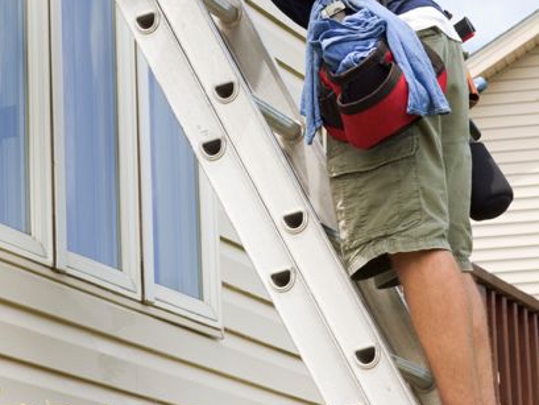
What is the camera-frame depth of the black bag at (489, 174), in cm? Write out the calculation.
Edges: (473, 122), (474, 221)
Real size across the line of sight ≈ 26.0 cm
Size in pixels = sqrt((474 - 473)^2 + (221 - 122)^2) = 99 px
Focal length ≈ 1740 px
Depth = focal length * real size / size in pixels = 1740 * 26.0 / 99 = 457.0 cm
